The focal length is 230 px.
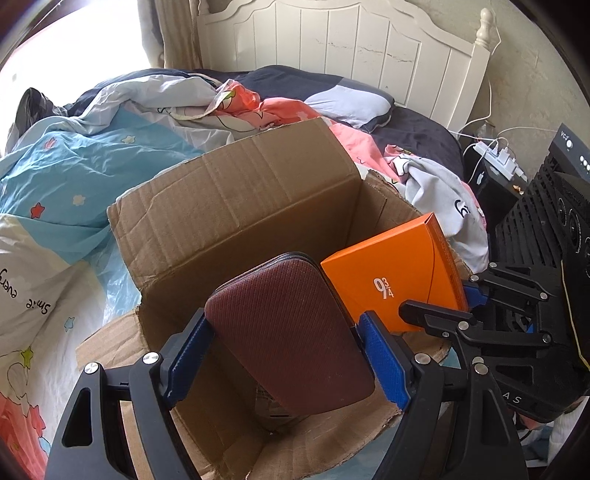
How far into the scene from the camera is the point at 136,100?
340 millimetres

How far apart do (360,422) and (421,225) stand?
136 millimetres

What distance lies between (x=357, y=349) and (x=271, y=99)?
56.9cm

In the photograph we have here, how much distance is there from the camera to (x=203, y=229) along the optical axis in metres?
0.17

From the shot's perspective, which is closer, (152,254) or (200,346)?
(200,346)

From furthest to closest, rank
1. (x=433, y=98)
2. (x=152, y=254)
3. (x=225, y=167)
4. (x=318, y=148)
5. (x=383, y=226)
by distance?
1. (x=433, y=98)
2. (x=383, y=226)
3. (x=318, y=148)
4. (x=225, y=167)
5. (x=152, y=254)

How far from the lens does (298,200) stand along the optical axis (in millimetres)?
193

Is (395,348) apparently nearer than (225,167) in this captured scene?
Yes

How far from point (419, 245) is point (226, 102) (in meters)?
0.50

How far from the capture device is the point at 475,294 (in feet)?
0.37

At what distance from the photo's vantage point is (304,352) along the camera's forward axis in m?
0.10

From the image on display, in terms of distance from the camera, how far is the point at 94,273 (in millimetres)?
325

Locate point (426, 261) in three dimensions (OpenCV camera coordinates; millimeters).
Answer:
(81, 5, 114)

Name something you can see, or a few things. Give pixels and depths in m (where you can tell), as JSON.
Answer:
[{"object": "white headboard", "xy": [339, 48]}, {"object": "flat orange box", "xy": [395, 281], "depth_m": 0.136}, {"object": "rumpled quilt", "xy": [73, 170]}, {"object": "open cardboard box", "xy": [236, 207], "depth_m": 0.178}, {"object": "dark red textured case", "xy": [291, 332], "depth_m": 0.098}, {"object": "power strip", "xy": [498, 155]}]

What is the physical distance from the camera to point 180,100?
0.37 metres

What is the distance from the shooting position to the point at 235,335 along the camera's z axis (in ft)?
0.33

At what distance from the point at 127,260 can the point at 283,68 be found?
3.281ft

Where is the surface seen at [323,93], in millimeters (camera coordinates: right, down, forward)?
(127, -541, 630)
